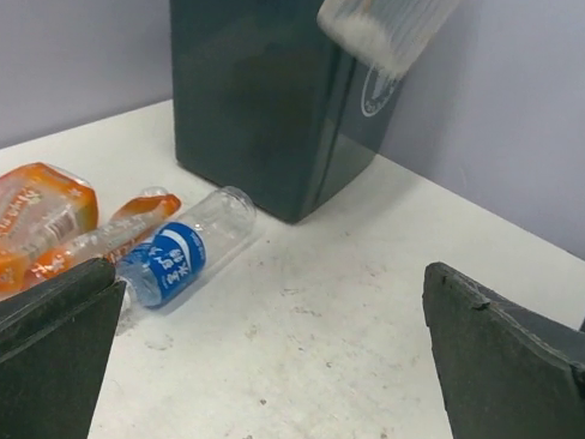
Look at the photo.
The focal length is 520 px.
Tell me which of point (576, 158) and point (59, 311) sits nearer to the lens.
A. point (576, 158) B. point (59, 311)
B

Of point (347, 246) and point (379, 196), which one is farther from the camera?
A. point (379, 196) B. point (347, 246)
A

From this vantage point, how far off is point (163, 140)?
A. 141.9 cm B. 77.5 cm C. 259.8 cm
B

